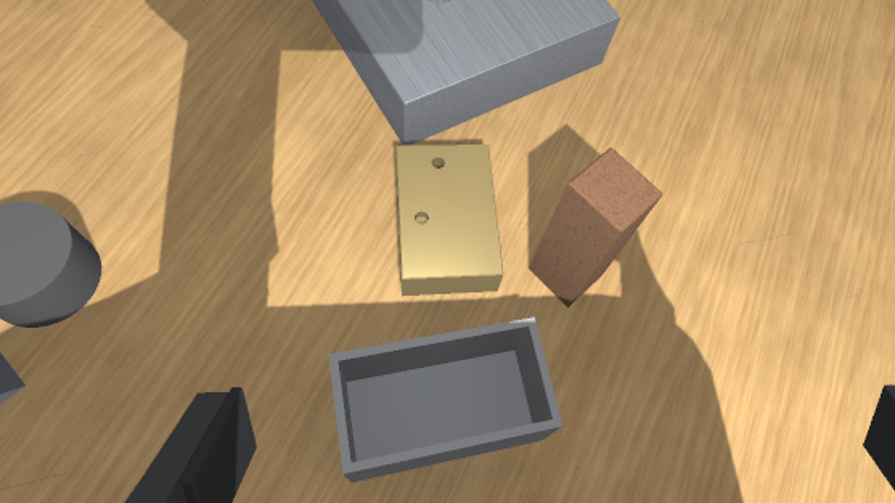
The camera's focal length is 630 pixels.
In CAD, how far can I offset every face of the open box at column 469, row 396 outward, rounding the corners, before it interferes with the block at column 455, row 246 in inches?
1.0 in

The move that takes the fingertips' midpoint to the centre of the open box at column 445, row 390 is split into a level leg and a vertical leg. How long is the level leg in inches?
1.3 in

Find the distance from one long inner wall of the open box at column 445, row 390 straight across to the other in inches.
1.4 in

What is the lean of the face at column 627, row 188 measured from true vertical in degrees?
90°

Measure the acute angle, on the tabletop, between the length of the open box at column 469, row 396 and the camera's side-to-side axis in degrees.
11°

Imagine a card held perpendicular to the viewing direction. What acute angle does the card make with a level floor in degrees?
24°

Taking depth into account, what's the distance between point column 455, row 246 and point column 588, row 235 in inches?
2.5 in

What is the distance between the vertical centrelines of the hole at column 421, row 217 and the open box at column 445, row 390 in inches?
3.1 in

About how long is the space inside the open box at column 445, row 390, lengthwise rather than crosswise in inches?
2.8 in

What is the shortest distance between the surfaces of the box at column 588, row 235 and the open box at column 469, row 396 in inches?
1.1 in

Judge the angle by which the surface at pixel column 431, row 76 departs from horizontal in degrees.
0°

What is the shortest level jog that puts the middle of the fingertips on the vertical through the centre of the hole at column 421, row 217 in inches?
4.3 in

